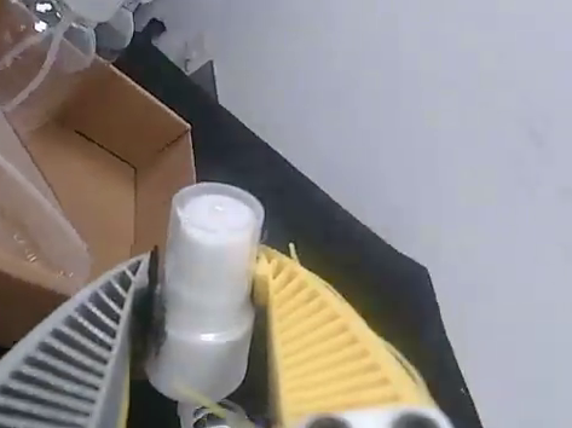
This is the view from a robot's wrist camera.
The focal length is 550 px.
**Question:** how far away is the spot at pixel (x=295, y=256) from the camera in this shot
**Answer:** Around 48.3 centimetres.

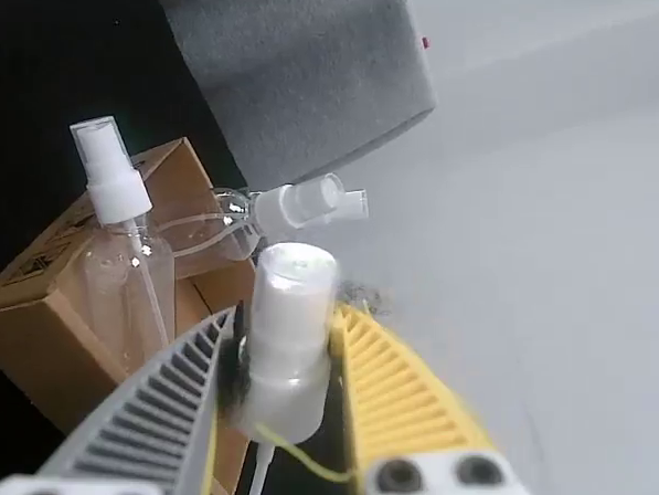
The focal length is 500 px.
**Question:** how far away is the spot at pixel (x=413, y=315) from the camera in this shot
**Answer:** Around 107.0 centimetres.

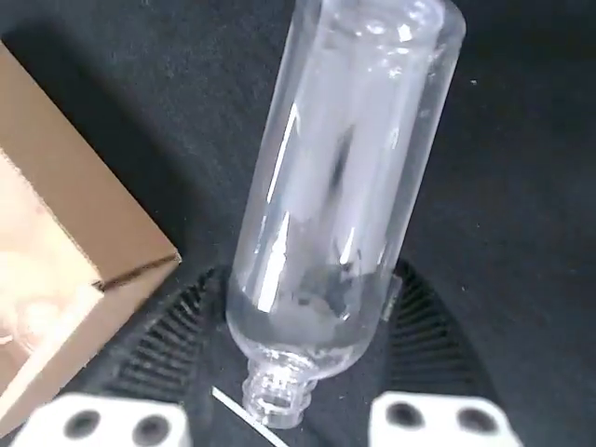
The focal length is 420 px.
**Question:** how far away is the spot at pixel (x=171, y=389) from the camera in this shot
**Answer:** Around 8.7 centimetres.

